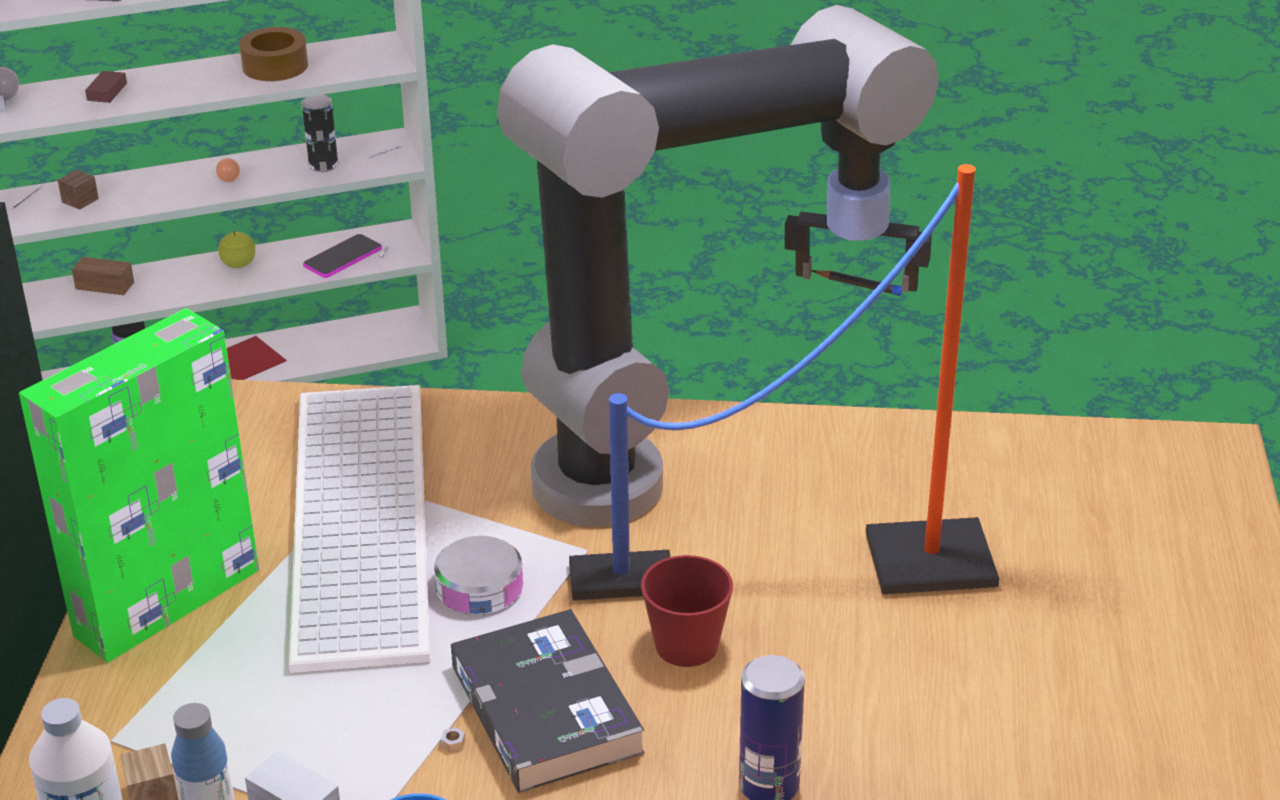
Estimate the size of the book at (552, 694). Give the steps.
Real size ≈ 12.7 cm
Edges: (485, 730), (606, 667)
Size in pixels = sqrt((606 - 485)^2 + (730 - 667)^2) = 136 px
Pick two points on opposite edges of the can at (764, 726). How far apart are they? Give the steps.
Real size ≈ 5.2 cm
Edges: (740, 726), (802, 728)
Size in pixels = sqrt((802 - 740)^2 + (728 - 726)^2) = 62 px
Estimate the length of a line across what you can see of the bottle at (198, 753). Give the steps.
Real size ≈ 4.4 cm
Edges: (171, 758), (225, 749)
Size in pixels = sqrt((225 - 171)^2 + (758 - 749)^2) = 55 px
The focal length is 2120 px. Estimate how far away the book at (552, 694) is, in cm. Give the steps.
Distance from the camera = focal length * real size / size in pixels = 2120 * 12.7 / 136 = 198.0 cm
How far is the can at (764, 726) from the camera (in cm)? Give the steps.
Distance from the camera = focal length * real size / size in pixels = 2120 * 5.2 / 62 = 177.8 cm
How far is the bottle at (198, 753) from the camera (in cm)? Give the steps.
Distance from the camera = focal length * real size / size in pixels = 2120 * 4.4 / 55 = 169.6 cm
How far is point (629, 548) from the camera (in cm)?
204.3
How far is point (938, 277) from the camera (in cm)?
426.7
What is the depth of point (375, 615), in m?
2.004
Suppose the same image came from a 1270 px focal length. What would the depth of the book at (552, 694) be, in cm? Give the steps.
Distance from the camera = focal length * real size / size in pixels = 1270 * 12.7 / 136 = 118.6 cm
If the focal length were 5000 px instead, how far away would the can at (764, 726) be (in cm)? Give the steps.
Distance from the camera = focal length * real size / size in pixels = 5000 * 5.2 / 62 = 419.4 cm
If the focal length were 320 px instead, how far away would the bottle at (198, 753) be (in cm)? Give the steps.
Distance from the camera = focal length * real size / size in pixels = 320 * 4.4 / 55 = 25.6 cm
